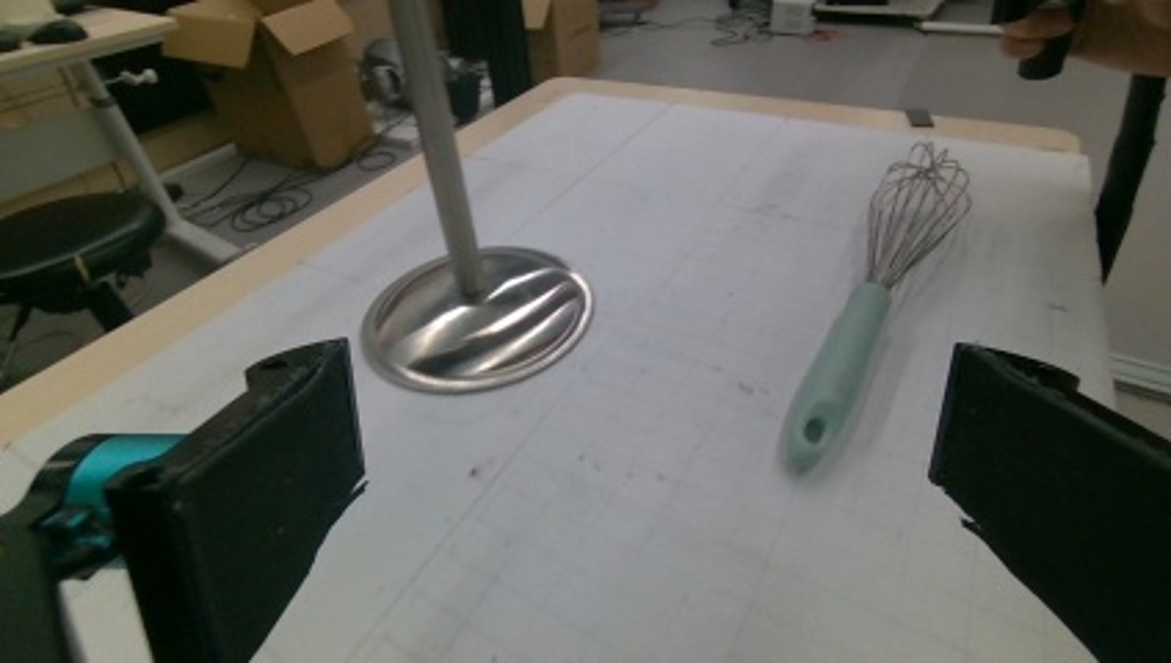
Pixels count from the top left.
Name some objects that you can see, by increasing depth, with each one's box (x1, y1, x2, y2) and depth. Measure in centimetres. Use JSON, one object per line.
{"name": "white desk", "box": [0, 80, 1110, 663], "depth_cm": 27.0}
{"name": "metal paper towel holder", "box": [362, 0, 594, 392], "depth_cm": 36.8}
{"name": "green handled whisk", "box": [782, 144, 969, 472], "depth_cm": 45.8}
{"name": "black stool", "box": [0, 193, 166, 340], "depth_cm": 90.6}
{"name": "white desk", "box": [0, 8, 238, 262], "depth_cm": 119.6}
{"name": "cardboard box", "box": [163, 0, 373, 169], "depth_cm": 184.7}

